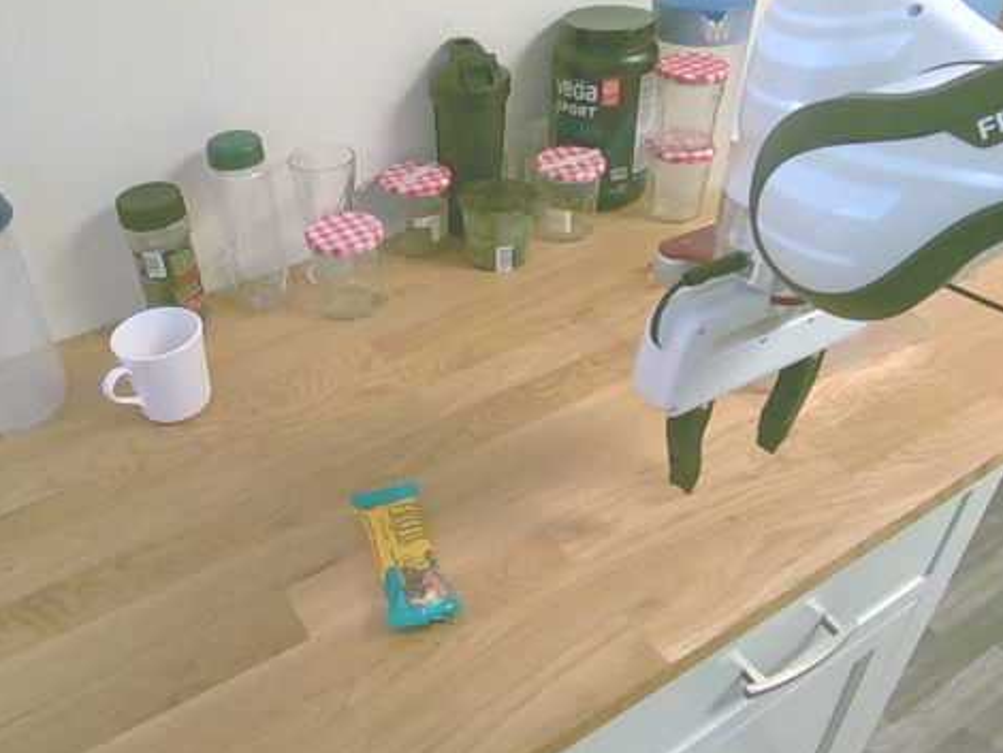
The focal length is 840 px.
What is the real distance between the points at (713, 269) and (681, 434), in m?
0.133
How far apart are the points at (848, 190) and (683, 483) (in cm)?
30.4
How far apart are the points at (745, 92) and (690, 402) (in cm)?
18.6
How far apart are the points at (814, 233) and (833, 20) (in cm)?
13.2
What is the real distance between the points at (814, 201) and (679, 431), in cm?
25.1
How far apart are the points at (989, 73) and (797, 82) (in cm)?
13.8
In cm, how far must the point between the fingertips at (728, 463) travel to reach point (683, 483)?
4.9
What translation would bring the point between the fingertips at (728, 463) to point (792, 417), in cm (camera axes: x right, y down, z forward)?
4.3, -3.6, -1.0
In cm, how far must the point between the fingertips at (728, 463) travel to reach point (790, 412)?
5.8
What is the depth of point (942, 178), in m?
0.321
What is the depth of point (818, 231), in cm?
35.9
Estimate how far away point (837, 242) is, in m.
0.354
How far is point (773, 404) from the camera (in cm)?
62.3
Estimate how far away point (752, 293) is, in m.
0.505
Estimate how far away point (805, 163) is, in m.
0.359
